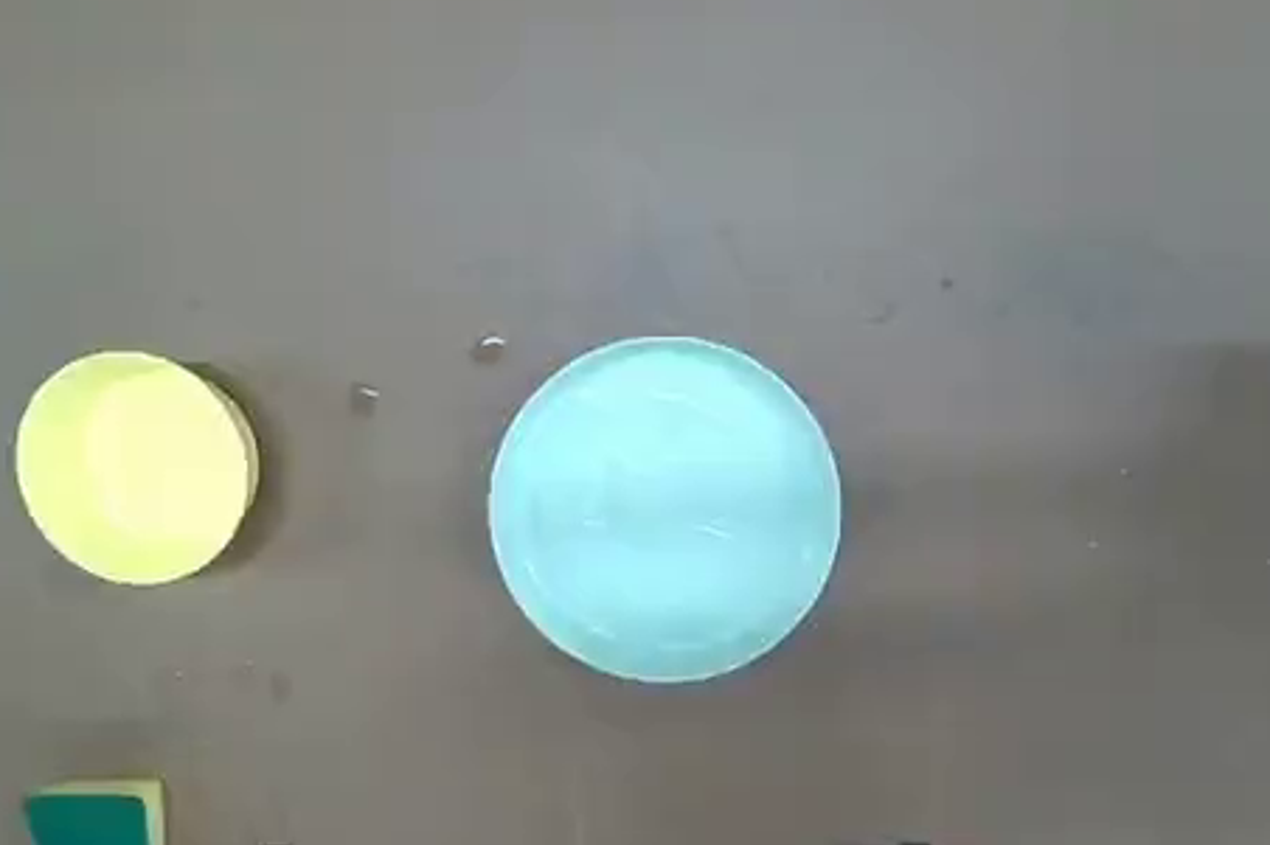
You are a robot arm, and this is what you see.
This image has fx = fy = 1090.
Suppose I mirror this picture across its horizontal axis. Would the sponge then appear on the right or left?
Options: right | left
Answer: left
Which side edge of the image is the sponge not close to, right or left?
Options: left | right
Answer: right
